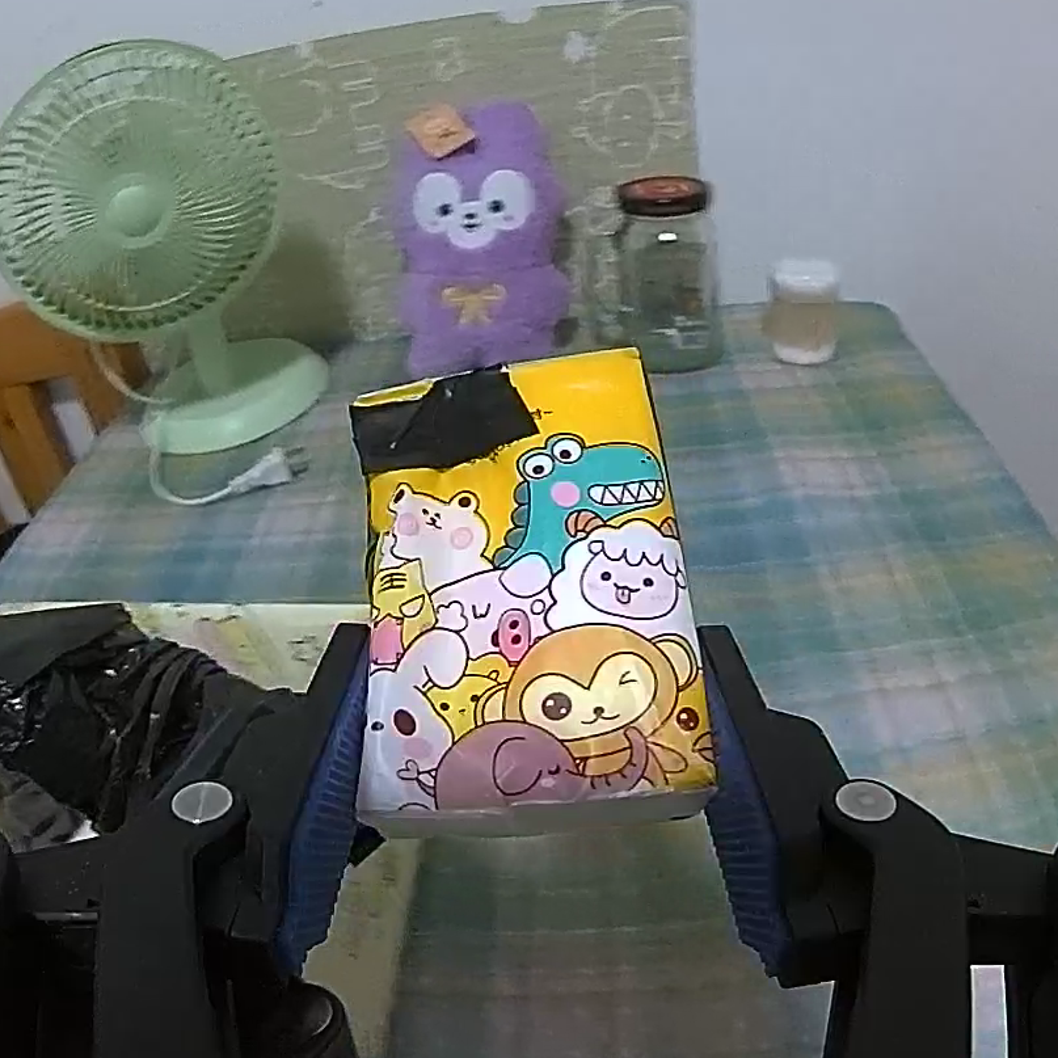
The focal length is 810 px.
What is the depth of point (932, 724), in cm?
31.8
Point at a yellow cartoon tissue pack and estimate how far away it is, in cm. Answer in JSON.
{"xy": [534, 639], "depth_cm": 10.7}
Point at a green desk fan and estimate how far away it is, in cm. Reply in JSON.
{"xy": [133, 165], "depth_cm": 45.7}
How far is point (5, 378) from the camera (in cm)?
73.9
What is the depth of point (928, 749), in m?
0.31
